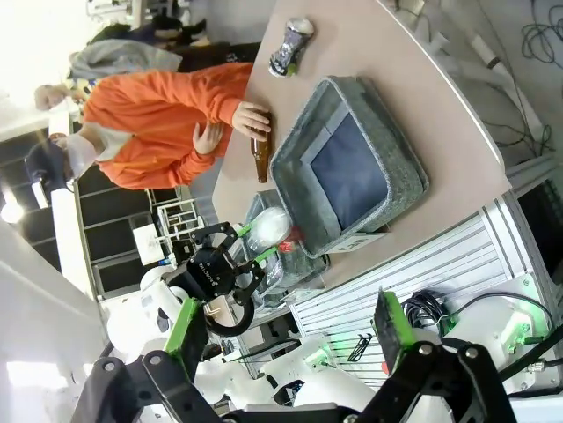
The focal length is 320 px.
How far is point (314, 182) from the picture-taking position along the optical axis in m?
0.673

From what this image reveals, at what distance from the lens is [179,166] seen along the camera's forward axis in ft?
3.658

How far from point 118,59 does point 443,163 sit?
1.444 metres

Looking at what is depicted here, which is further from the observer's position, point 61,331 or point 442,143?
point 61,331

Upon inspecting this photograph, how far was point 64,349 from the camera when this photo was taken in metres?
2.800

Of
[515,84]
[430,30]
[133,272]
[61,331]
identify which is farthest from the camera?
[133,272]

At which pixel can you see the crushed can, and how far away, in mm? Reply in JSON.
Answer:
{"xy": [290, 42], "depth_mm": 553}

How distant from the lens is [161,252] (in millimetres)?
5076

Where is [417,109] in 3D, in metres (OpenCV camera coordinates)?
(0.195, -0.156, 0.414)

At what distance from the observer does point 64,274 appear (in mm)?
4961

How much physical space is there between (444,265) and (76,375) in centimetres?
386.5

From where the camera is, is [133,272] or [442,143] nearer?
[442,143]

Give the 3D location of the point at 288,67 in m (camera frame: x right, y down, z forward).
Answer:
(0.014, -0.310, 0.609)

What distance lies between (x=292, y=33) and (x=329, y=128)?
0.198m

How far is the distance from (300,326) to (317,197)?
0.782m

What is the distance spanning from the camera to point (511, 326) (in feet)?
1.349

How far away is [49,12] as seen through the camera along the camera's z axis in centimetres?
256.2

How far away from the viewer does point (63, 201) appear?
538.7 centimetres
